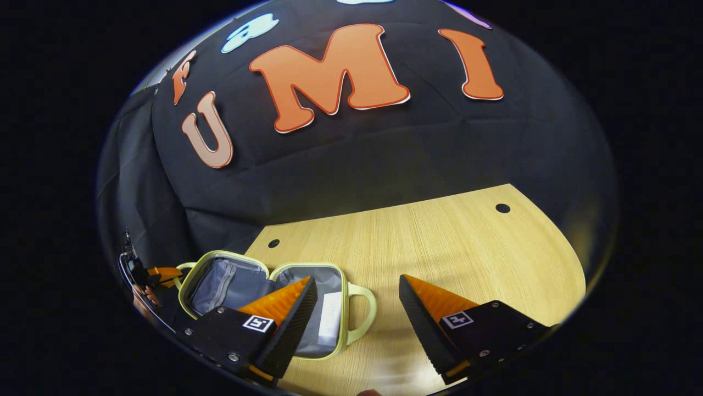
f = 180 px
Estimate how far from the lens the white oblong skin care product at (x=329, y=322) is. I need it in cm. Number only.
27.3
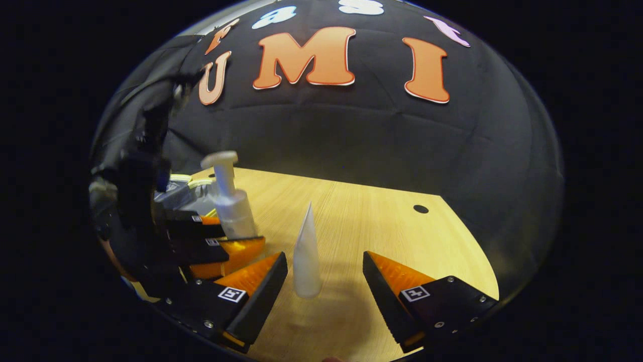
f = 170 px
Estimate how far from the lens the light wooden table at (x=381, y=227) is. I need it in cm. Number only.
35.6
